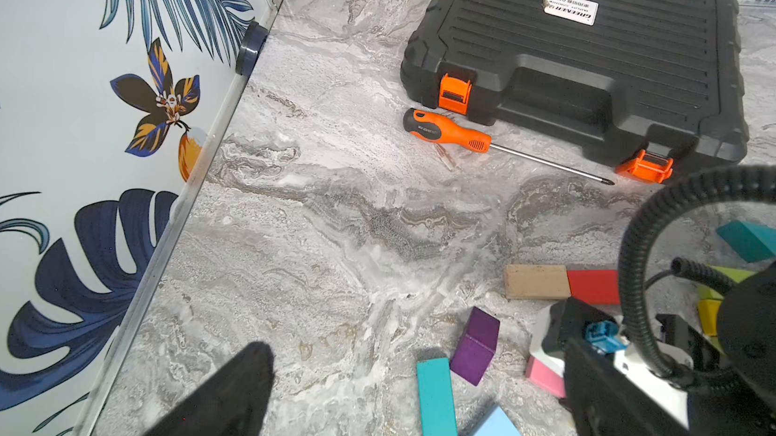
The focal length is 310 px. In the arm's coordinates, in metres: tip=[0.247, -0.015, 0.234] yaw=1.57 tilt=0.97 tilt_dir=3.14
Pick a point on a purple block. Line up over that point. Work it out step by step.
Purple block: at (476, 348)
Going straight down, the gripper lands at: (419, 365)
Offset right in the picture ≈ 0.052 m
Offset up in the picture ≈ 0.011 m
Picture right, in the arm's axes = (cos(yaw), sin(yaw)) = (cos(1.57), sin(1.57)) = (0.001, 1.000)
Picture up, in the arm's axes = (-sin(yaw), cos(yaw)) = (-1.000, 0.001)
Move = offset right · picture right + offset up · picture up = 0.052 · (0.001, 1.000) + 0.011 · (-1.000, 0.001) = (-0.011, 0.052) m
Goal = tip + move = (0.247, -0.015) + (-0.011, 0.052) = (0.236, 0.037) m
Distance to move = √((-0.011)² + 0.052²) = 0.053 m
Already lined up (within 0.02 m)? 0.053 ≥ 0.02, so no
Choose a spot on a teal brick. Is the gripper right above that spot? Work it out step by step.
Teal brick: at (432, 372)
Going straight down, the gripper lands at: (419, 365)
Offset right in the picture ≈ 0.013 m
Offset up in the picture ≈ -0.005 m
Picture right, in the arm's axes = (cos(yaw), sin(yaw)) = (cos(1.57), sin(1.57)) = (0.001, 1.000)
Picture up, in the arm's axes = (-sin(yaw), cos(yaw)) = (-1.000, 0.001)
Move = offset right · picture right + offset up · picture up = 0.013 · (0.001, 1.000) + (-0.005) · (-1.000, 0.001) = (0.005, 0.013) m
Goal = tip + move = (0.247, -0.015) + (0.005, 0.013) = (0.252, -0.002) m
Distance to move = √(0.005² + 0.013²) = 0.014 m
Lined up (within 0.02 m)? 0.014 < 0.02, so yes
